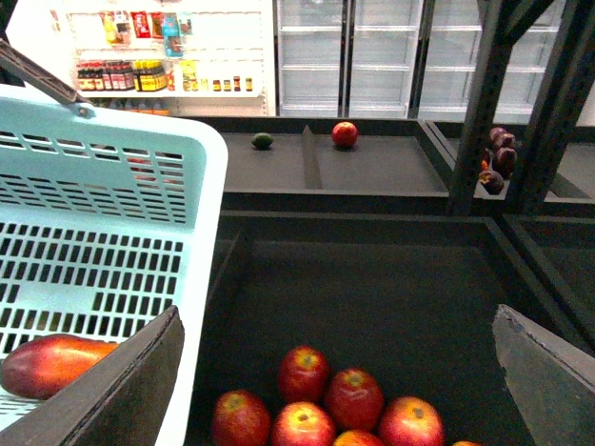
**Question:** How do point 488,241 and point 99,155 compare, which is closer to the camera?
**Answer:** point 99,155

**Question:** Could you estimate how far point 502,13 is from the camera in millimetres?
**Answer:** 708 mm

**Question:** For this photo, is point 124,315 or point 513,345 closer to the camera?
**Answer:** point 513,345

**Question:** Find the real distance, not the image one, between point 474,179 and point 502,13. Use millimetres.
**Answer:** 342 mm

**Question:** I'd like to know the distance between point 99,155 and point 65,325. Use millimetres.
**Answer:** 204 mm

